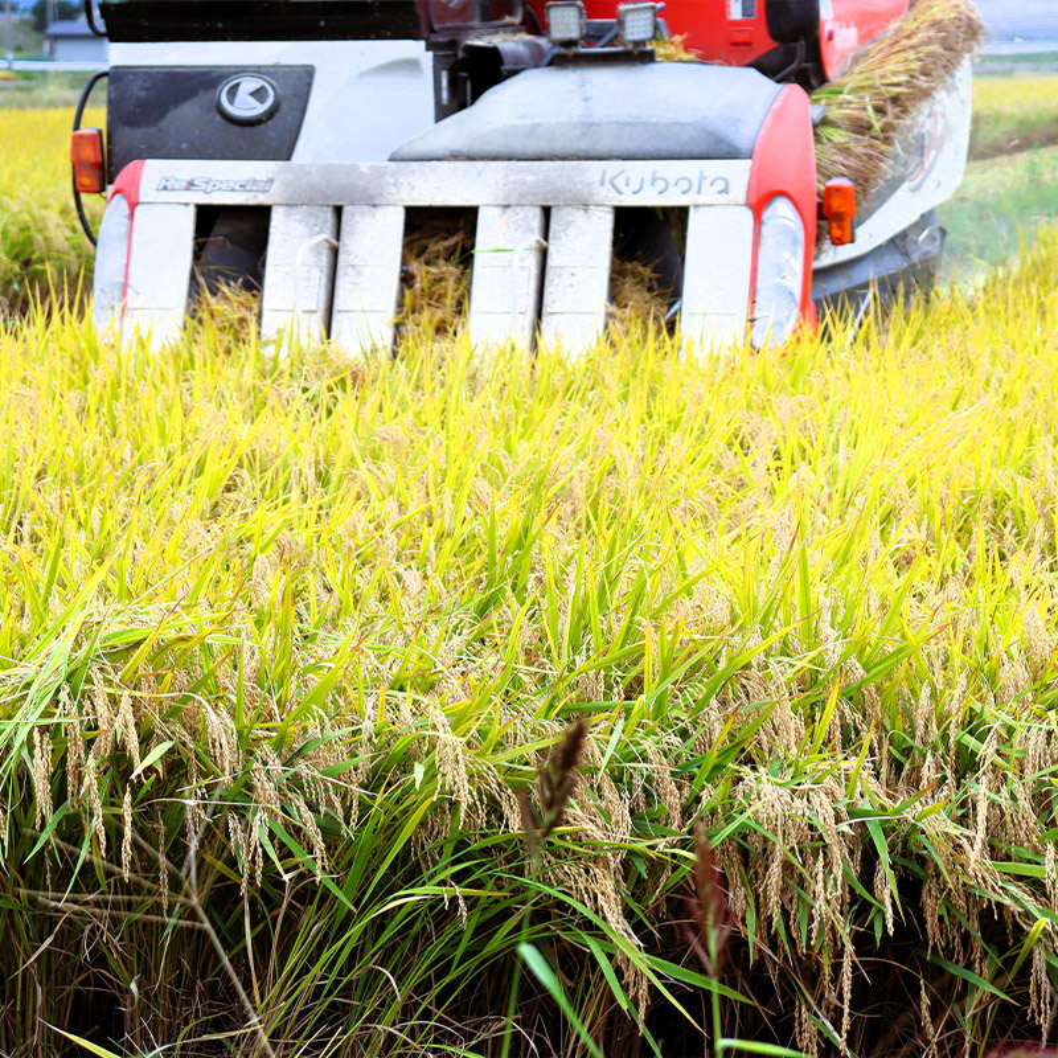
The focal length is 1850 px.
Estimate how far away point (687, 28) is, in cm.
529.0
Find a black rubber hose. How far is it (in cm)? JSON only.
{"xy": [73, 177], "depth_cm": 489.2}
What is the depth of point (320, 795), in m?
2.67
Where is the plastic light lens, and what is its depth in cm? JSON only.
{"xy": [778, 274], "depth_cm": 415.8}
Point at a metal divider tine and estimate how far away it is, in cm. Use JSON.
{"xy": [577, 275], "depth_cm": 419.7}
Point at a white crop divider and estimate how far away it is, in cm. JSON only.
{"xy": [368, 278], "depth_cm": 426.5}
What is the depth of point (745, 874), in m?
2.68
